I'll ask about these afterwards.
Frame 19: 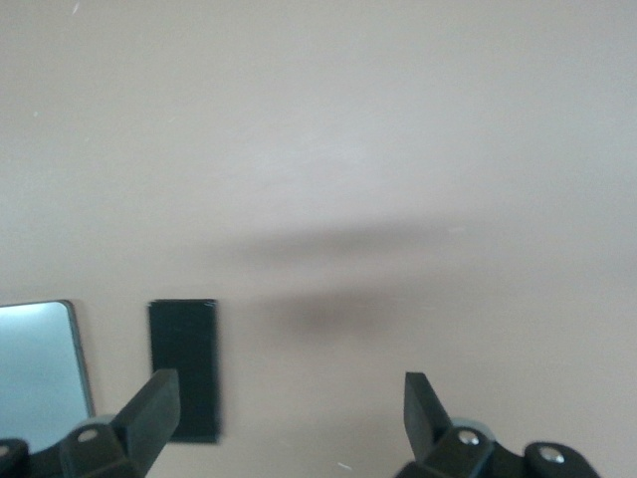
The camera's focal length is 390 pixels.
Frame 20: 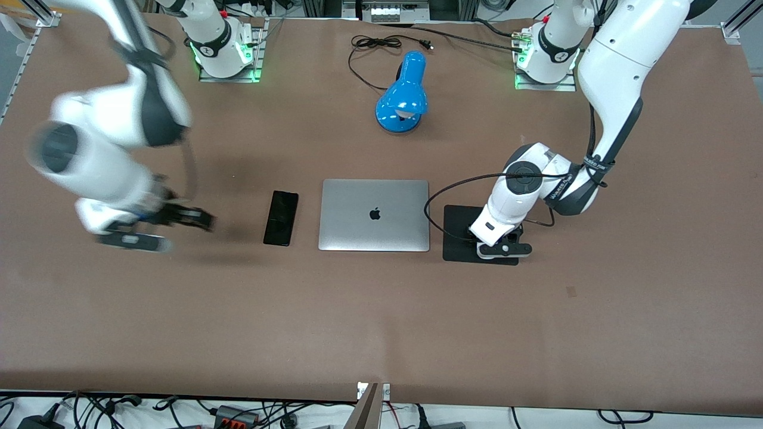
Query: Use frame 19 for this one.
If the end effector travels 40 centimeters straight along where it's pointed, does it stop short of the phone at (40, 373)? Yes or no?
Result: No.
